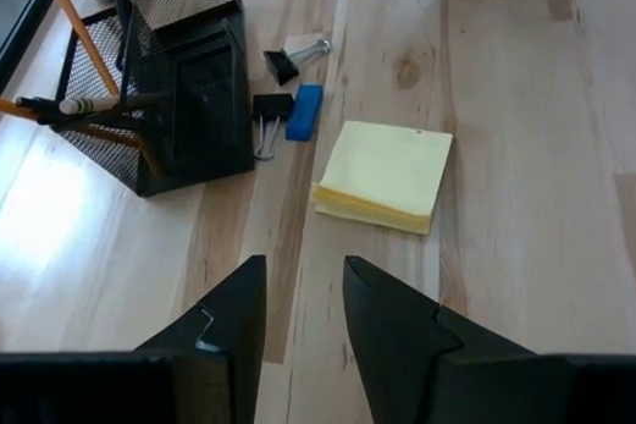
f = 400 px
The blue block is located 22.7cm from the end effector's fingertips.
